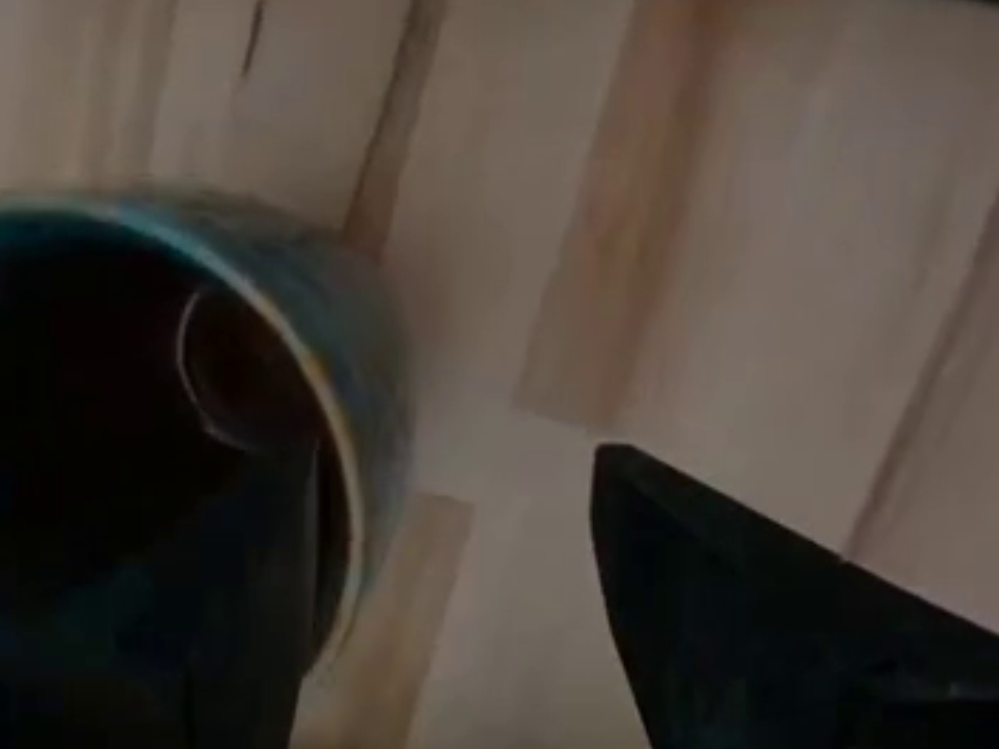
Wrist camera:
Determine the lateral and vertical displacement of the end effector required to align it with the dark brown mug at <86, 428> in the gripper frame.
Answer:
Left: 7.8 cm and down: 3.6 cm
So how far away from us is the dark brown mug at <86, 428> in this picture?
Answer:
20.8 cm
